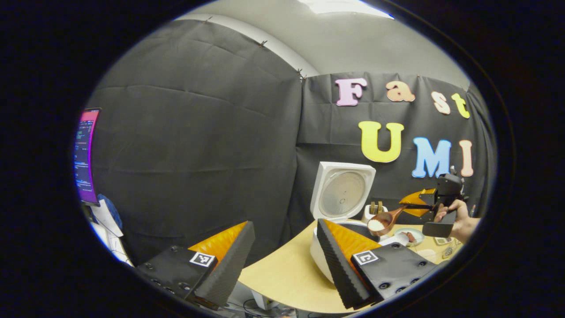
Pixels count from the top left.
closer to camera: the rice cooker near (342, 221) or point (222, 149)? The rice cooker near (342, 221), I think.
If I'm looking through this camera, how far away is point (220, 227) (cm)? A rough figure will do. Point (220, 227) sits about 65 centimetres away.
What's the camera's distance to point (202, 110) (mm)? Roughly 541 millimetres.
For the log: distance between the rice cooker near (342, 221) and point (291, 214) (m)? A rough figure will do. Roughly 0.72 metres.
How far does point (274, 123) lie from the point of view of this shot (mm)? It's about 979 millimetres away.
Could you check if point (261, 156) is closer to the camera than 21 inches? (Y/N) N
